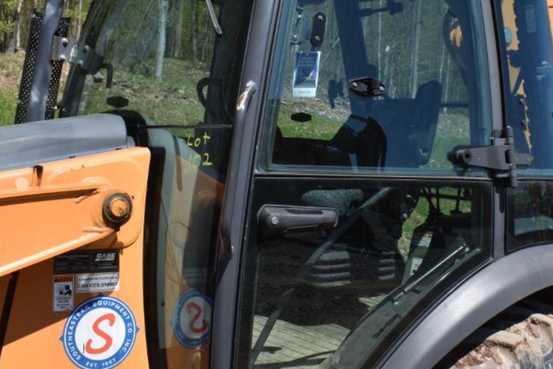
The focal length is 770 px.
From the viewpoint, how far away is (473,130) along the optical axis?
260 cm

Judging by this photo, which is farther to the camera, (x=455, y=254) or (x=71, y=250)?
(x=455, y=254)

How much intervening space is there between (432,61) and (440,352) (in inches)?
37.8

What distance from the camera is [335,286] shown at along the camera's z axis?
2364 mm

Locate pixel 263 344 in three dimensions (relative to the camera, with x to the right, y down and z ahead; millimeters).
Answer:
(-35, 464, 2274)

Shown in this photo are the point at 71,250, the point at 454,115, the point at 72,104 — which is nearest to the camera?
the point at 71,250

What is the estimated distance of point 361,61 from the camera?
254 centimetres

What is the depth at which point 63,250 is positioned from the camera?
214 cm

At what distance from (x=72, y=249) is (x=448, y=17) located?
1444 mm

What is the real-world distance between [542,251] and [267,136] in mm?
1195

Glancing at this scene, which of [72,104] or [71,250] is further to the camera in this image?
[72,104]

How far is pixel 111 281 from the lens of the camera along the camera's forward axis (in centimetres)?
229

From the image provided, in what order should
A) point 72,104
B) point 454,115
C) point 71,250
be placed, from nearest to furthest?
point 71,250 → point 454,115 → point 72,104

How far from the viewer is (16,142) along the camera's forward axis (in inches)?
87.6

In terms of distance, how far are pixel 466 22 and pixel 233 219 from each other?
1127 millimetres

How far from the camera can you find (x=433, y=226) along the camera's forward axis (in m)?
2.61

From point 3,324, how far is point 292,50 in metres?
1.11

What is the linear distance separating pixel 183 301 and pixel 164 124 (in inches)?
22.5

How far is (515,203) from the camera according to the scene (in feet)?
8.83

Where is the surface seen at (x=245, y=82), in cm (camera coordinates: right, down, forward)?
(-9, -29, 216)

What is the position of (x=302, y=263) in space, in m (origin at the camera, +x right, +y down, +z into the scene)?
(0.08, 0.23, 2.29)

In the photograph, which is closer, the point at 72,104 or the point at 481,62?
the point at 481,62

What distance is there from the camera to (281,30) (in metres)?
2.20
